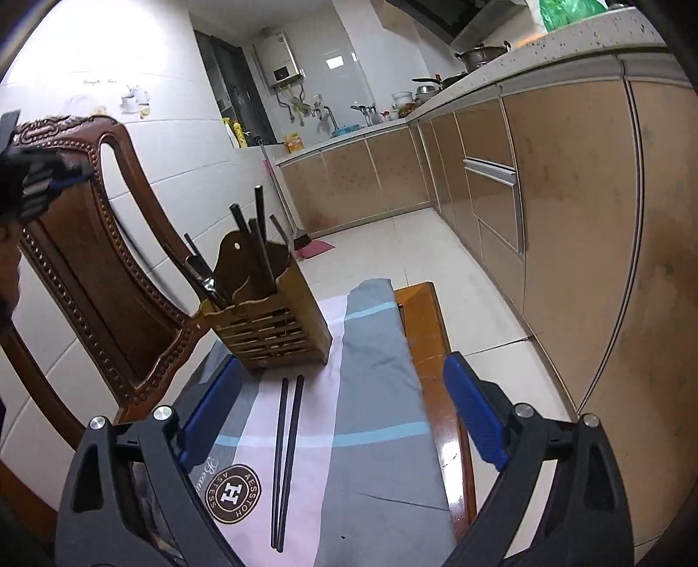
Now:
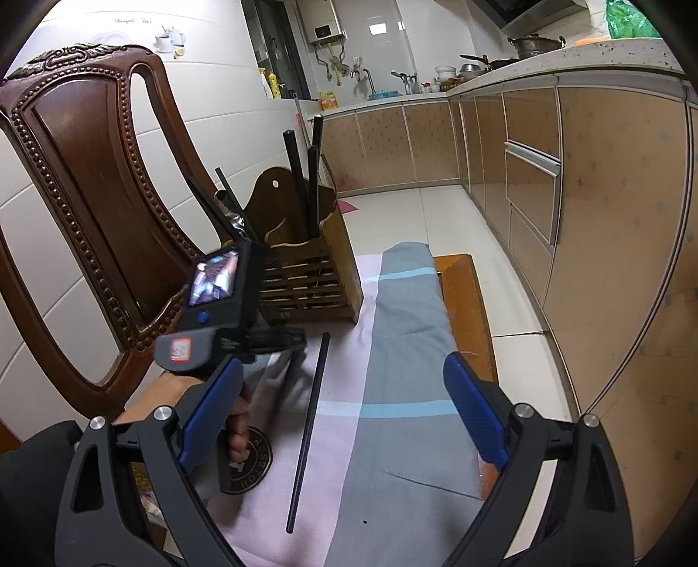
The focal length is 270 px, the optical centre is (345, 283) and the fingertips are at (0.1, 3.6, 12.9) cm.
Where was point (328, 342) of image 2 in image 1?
[303, 382]
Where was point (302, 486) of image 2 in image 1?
[287, 510]
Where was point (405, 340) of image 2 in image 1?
[370, 373]
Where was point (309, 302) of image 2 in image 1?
[281, 349]
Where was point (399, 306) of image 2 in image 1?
[363, 342]
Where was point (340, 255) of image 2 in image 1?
[301, 304]
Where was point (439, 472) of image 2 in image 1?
[408, 488]
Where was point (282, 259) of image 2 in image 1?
[250, 314]
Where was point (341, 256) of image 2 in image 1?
[303, 305]
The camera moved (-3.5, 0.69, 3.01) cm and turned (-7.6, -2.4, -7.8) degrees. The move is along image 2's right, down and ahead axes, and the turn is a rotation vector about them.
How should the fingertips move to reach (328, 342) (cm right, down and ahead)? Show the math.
Same point in image 1: (303, 382)
Lens distortion: too large to triangulate
Depth by eye ≈ 32.2 cm
Right of the camera = (x - centre x) · depth / focal length = (328 - 345) · 32.2 / 270 = -2.0 cm
Down from the camera = (y - centre y) · depth / focal length = (342 - 283) · 32.2 / 270 = 7.0 cm
Offset = (right, down, depth) - fingertips = (-2.0, 7.0, 32.2) - (0.1, 3.6, 12.9) = (-2.1, 3.4, 19.3) cm
Between the fingers? no
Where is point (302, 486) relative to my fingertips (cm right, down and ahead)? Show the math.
Same point in image 1: (287, 510)
Lens distortion: too large to triangulate
Depth by eye ≈ 17.6 cm
Right of the camera ≈ -3.6 cm
Down from the camera ≈ 16.9 cm
Offset = (right, down, depth) - fingertips = (-3.6, 16.9, 17.6) - (0.1, 3.6, 12.9) = (-3.7, 13.3, 4.7) cm
Between the fingers? no
